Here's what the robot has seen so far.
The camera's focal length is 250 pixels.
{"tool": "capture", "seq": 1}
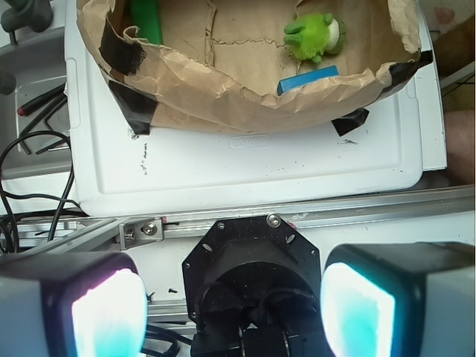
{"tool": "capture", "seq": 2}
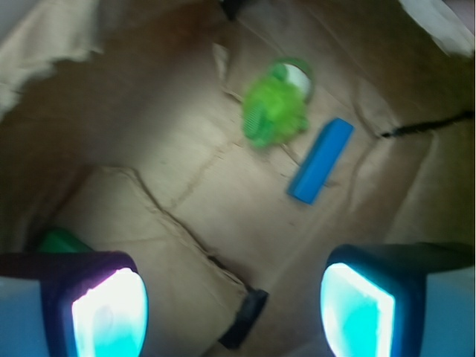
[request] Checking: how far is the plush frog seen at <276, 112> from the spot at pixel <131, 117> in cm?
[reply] 12.3cm.
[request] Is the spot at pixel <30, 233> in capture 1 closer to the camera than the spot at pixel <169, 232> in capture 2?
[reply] Nope.
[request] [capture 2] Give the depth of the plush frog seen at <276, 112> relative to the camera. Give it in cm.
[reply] 16.6cm.
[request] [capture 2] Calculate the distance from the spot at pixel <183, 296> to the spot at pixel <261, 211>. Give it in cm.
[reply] 9.5cm.
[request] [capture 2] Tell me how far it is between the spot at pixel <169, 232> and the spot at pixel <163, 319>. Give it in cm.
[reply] 7.2cm.
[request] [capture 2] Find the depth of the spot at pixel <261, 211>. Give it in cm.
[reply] 20.2cm.
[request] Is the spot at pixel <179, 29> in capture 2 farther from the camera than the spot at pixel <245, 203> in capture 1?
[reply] Nope.
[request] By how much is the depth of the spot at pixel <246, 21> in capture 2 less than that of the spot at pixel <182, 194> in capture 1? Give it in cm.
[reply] 7.7cm.
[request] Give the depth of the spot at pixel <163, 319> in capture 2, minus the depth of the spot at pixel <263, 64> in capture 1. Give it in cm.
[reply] -6.6cm.
